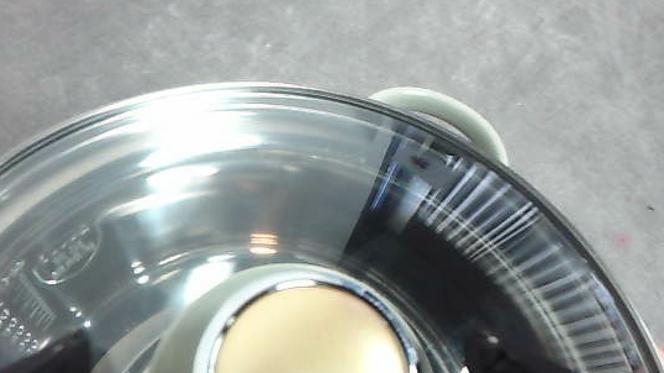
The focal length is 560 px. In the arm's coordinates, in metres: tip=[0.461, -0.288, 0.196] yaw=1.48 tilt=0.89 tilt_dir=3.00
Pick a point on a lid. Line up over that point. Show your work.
Lid: pixel (114, 221)
Where the gripper would land: (277, 345)
Offset right in the image ≈ -0.056 m
Offset up in the image ≈ 0.061 m
Image right, in the arm's axes = (cos(yaw), sin(yaw)) = (cos(1.48), sin(1.48)) = (0.091, 0.996)
Image up, in the arm's axes = (-sin(yaw), cos(yaw)) = (-0.996, 0.091)
Move = offset right · image right + offset up · image up = -0.056 · (0.091, 0.996) + 0.061 · (-0.996, 0.091) = (-0.066, -0.050) m
Goal = tip + move = (0.461, -0.288) + (-0.066, -0.050) = (0.395, -0.338) m
Length of the move = √((-0.066)² + (-0.050)²) = 0.083 m
Lined up already (within 0.02 m)? 0.083 ≥ 0.02, so no
